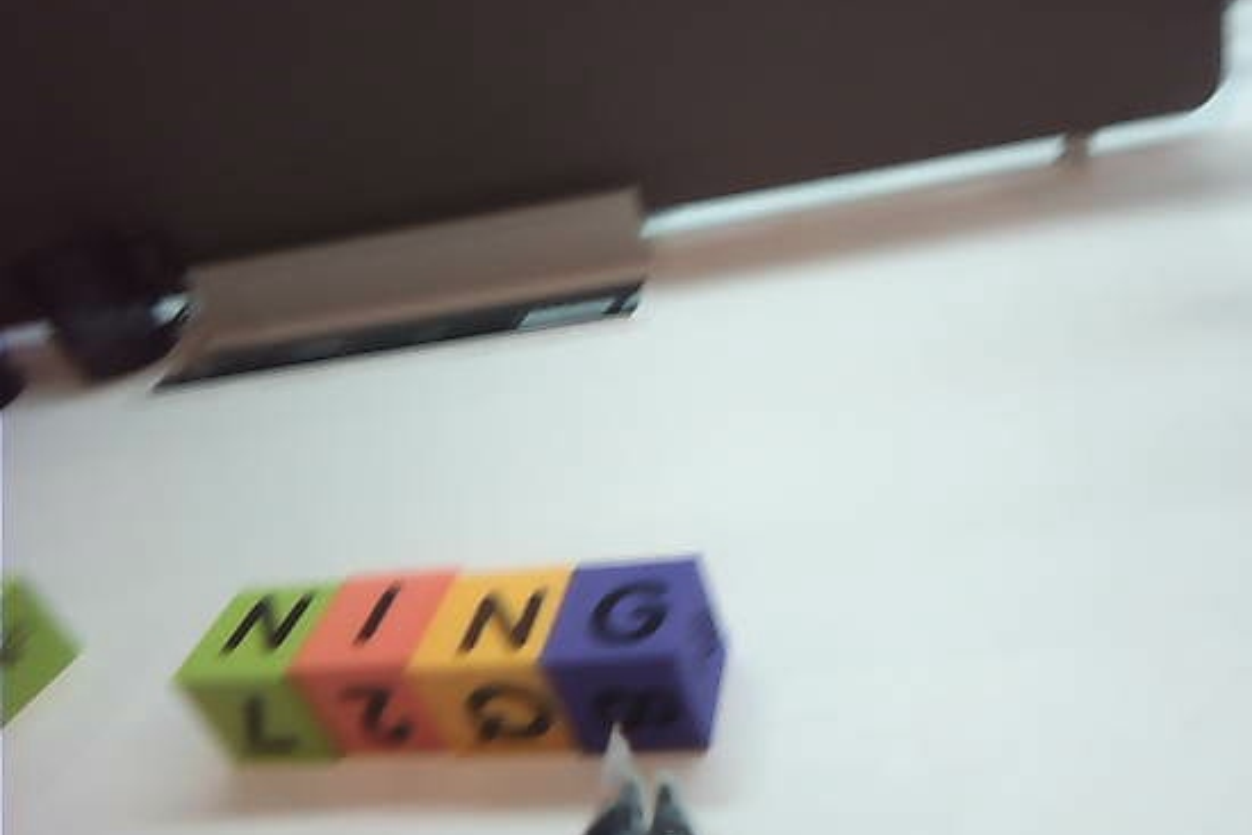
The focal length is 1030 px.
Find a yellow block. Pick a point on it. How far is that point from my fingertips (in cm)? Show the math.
Where the fingertips would meet: pixel (644, 811), depth ~ 9.6 cm
Yellow block: pixel (483, 685), depth ~ 36.8 cm
Forward = object depth - fingertip depth = 36.8 - 9.6 = 27.2 cm
Right of the fingertips ~ -8.3 cm
Down from the fingertips ~ 6.1 cm
Distance = sqrt(forward**2 + right**2 + down**2) = sqrt(27.2**2 + (-8.3)**2 + 6.1**2) = 29.1 cm
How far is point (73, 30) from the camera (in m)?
0.726
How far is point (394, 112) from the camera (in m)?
0.752
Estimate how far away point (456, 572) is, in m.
0.409
